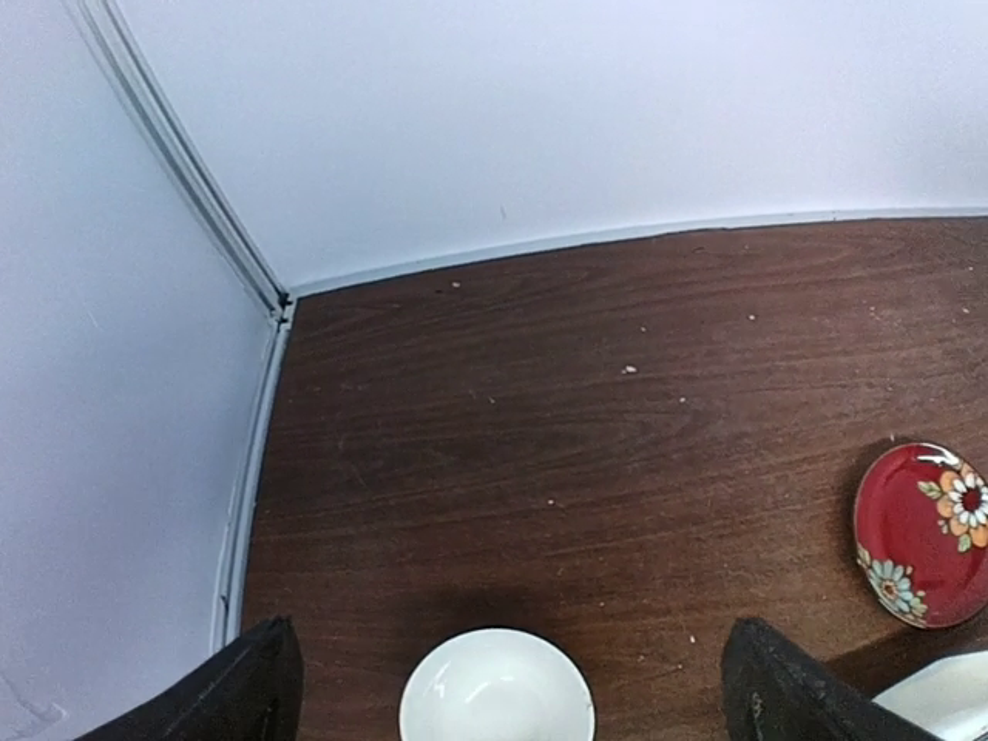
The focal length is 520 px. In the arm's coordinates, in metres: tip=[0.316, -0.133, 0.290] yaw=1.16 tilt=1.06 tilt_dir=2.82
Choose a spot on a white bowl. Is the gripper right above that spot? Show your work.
White bowl: at (497, 692)
Going straight down, the gripper lands at: (567, 693)
Offset right in the image ≈ -0.049 m
Offset up in the image ≈ 0.003 m
Image right, in the arm's axes = (cos(yaw), sin(yaw)) = (cos(1.16), sin(1.16)) = (0.399, 0.917)
Image up, in the arm's axes = (-sin(yaw), cos(yaw)) = (-0.917, 0.399)
Move = offset right × image right + offset up × image up = -0.049 × (0.399, 0.917) + 0.003 × (-0.917, 0.399) = (-0.022, -0.044) m
Goal = tip + move = (0.316, -0.133) + (-0.022, -0.044) = (0.294, -0.177) m
Distance to move = √((-0.022)² + (-0.044)²) = 0.049 m
Lined up (within 0.02 m)? 0.049 ≥ 0.02, so no
